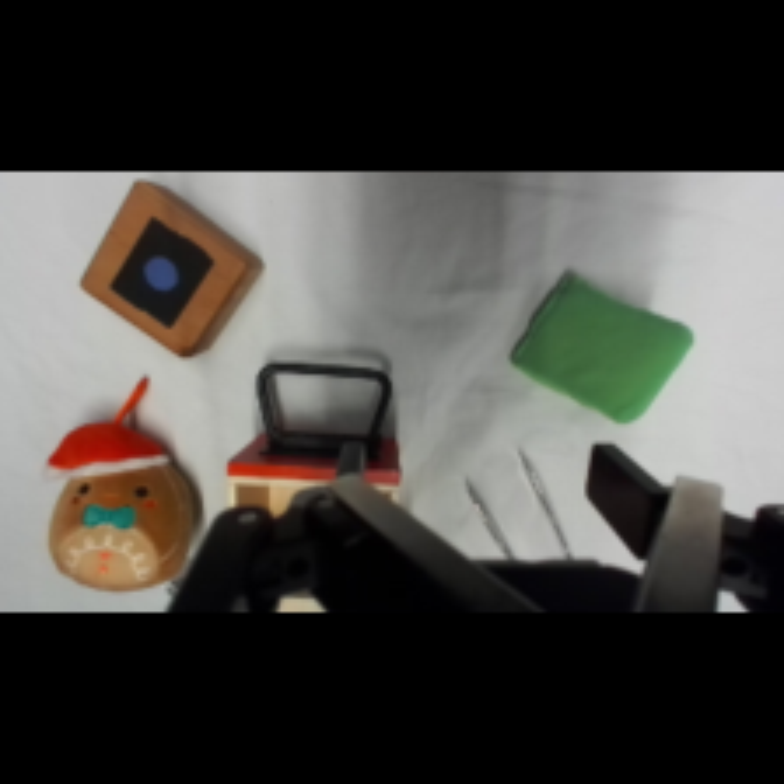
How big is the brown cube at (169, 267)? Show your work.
True size ≈ 9.1 cm
Edge pixels: (134, 320), (203, 219)
Size in pixels = sqrt((203 - 134)^2 + (320 - 219)^2) = 122 px
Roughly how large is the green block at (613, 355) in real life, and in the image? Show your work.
True size ≈ 10.4 cm
Edge pixels: (535, 316), (664, 381)
Size in pixels = sqrt((664 - 535)^2 + (381 - 316)^2) = 144 px
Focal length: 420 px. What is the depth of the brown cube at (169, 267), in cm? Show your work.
Depth = focal length * true size / size in pixels = 420 * 9.1 / 122 = 31.3 cm
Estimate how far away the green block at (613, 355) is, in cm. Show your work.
Depth = focal length * true size / size in pixels = 420 * 10.4 / 144 = 30.3 cm
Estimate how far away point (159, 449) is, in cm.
36.2
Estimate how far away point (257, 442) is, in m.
0.35
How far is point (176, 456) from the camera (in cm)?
38.3
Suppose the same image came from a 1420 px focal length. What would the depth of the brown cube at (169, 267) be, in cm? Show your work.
Depth = focal length * true size / size in pixels = 1420 * 9.1 / 122 = 105.9 cm
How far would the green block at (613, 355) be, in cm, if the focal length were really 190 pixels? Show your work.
Depth = focal length * true size / size in pixels = 190 * 10.4 / 144 = 13.7 cm
